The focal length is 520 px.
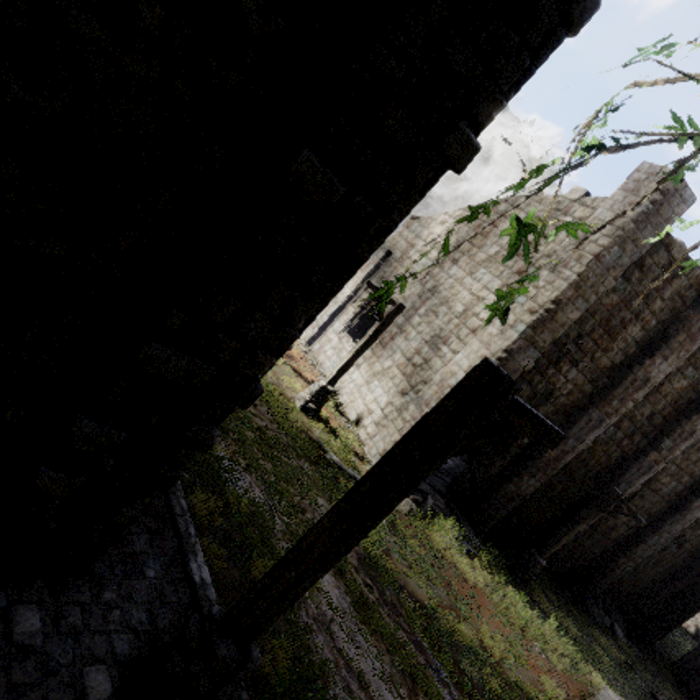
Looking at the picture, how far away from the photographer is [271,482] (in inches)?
470

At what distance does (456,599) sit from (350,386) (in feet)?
31.4

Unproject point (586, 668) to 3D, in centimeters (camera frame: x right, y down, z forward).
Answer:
(730, 999, 1738)

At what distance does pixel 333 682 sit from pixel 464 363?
36.4 feet

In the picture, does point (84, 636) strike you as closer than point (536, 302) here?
Yes

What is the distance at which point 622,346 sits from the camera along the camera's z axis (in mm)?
18705

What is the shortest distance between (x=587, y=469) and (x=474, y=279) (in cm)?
887

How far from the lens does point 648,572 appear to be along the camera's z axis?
2717 centimetres

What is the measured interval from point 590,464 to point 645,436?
231 cm

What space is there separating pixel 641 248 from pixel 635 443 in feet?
29.0

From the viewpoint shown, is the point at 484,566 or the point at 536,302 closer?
the point at 536,302

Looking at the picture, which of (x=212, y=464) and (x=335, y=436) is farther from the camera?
(x=335, y=436)

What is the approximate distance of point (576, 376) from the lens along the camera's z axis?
61.7 feet

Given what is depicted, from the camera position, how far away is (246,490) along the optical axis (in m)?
10.9

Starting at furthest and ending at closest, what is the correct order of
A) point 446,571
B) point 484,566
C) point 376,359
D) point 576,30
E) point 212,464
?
point 376,359
point 484,566
point 446,571
point 212,464
point 576,30

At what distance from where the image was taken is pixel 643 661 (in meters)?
25.7

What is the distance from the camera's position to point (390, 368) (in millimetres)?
20556

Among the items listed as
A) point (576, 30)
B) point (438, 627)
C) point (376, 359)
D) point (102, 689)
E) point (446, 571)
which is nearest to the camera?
point (576, 30)

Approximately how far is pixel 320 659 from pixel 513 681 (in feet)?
22.1

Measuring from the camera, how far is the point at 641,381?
19.2 meters

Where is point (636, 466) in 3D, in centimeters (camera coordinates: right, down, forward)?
(1105, 456, 2176)

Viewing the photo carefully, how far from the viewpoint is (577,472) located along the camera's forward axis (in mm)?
21453

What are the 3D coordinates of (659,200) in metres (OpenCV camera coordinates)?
(8.58, -4.16, 15.65)
